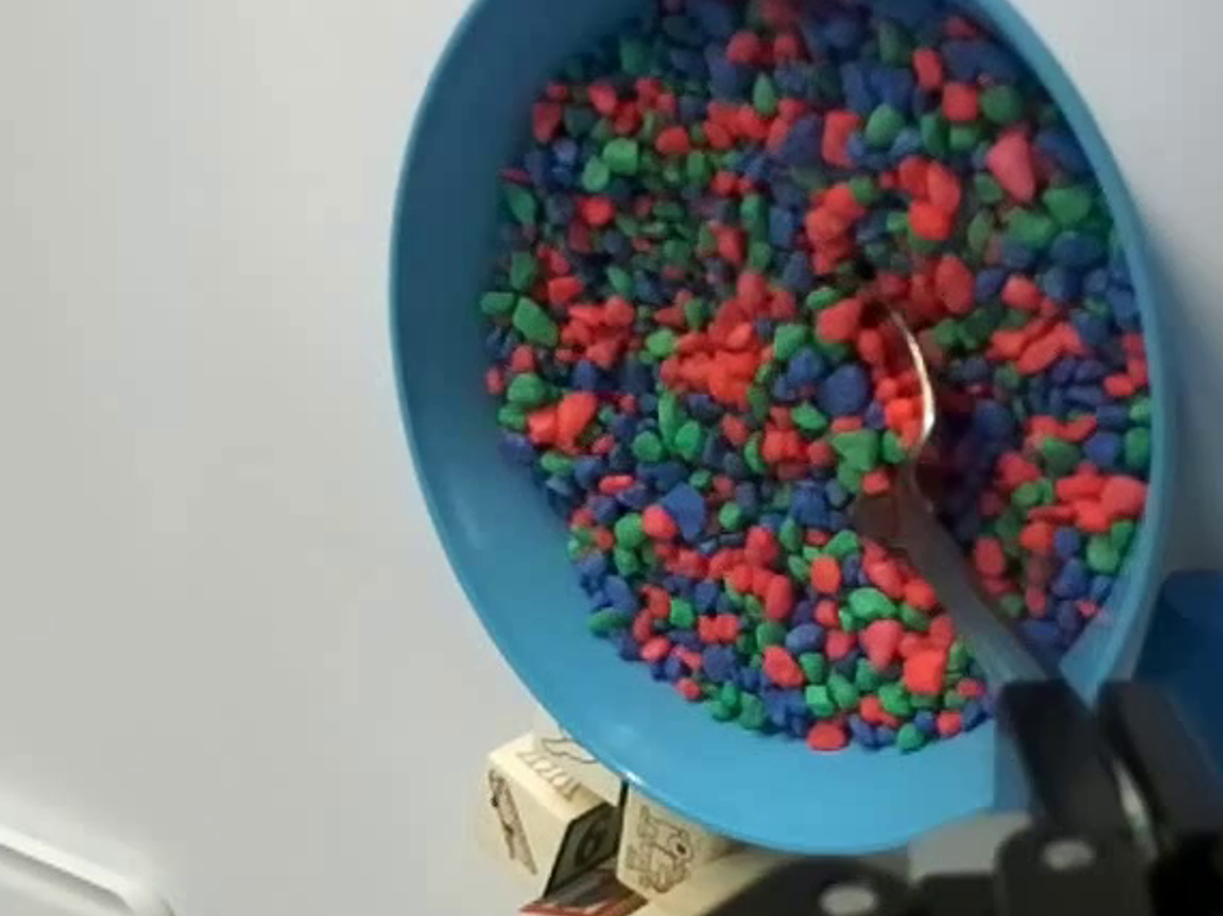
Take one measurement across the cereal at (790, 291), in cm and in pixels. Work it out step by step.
Real size ≈ 15.1 cm
Edge pixels: (654, 2), (988, 711)
Size in the image = √((988 - 654)² + (711 - 2)²) = 784 px
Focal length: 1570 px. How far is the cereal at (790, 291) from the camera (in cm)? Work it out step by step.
Depth = focal length · real size / size in the image = 1570 · 15.1 / 784 = 30.2 cm
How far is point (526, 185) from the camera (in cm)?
33.0
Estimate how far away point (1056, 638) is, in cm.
29.1
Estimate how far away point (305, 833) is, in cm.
54.3
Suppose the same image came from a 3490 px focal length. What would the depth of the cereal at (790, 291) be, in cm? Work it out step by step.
Depth = focal length · real size / size in the image = 3490 · 15.1 / 784 = 67.2 cm
